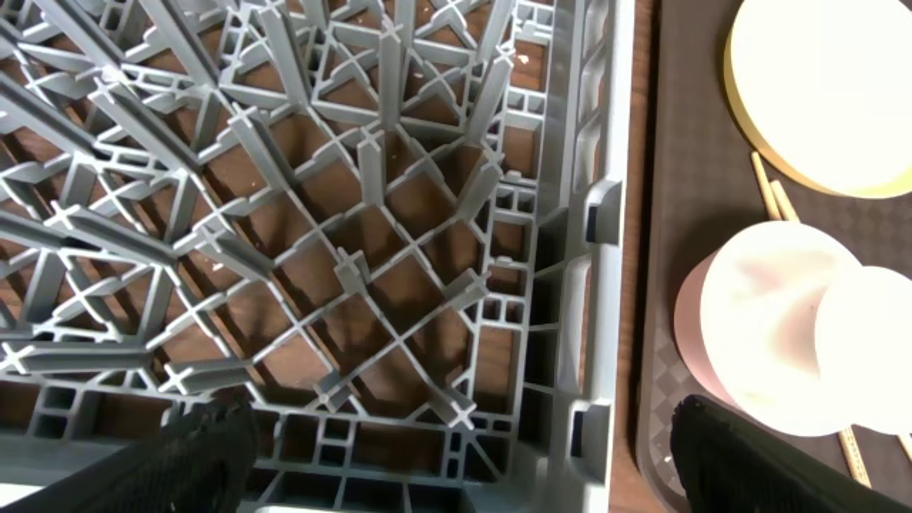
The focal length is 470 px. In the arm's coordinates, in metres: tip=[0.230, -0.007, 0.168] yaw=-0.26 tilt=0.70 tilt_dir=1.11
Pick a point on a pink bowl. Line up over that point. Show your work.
Pink bowl: pixel (748, 328)
Spot straight below the gripper: (406, 382)
Offset right in the image ≈ 0.172 m
Offset up in the image ≈ 0.029 m
Image right, in the arm's axes = (cos(yaw), sin(yaw)) = (cos(-0.26), sin(-0.26)) = (0.966, -0.257)
Image up, in the arm's axes = (-sin(yaw), cos(yaw)) = (0.257, 0.966)
Move = offset right · image right + offset up · image up = 0.172 · (0.966, -0.257) + 0.029 · (0.257, 0.966) = (0.174, -0.016) m
Goal = tip + move = (0.230, -0.007) + (0.174, -0.016) = (0.404, -0.023) m
Distance to move = √(0.174² + (-0.016)²) = 0.175 m
Lined up before moving (within 0.02 m)? 0.175 ≥ 0.02, so no
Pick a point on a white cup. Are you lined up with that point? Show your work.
White cup: pixel (869, 349)
Spot straight below the gripper: (406, 382)
Offset right in the image ≈ 0.206 m
Offset up in the image ≈ 0.019 m
Image right, in the arm's axes = (cos(yaw), sin(yaw)) = (cos(-0.26), sin(-0.26)) = (0.966, -0.257)
Image up, in the arm's axes = (-sin(yaw), cos(yaw)) = (0.257, 0.966)
Move = offset right · image right + offset up · image up = 0.206 · (0.966, -0.257) + 0.019 · (0.257, 0.966) = (0.204, -0.035) m
Goal = tip + move = (0.230, -0.007) + (0.204, -0.035) = (0.434, -0.042) m
Distance to move = √(0.204² + (-0.035)²) = 0.207 m
Lined up (within 0.02 m)? 0.207 ≥ 0.02, so no
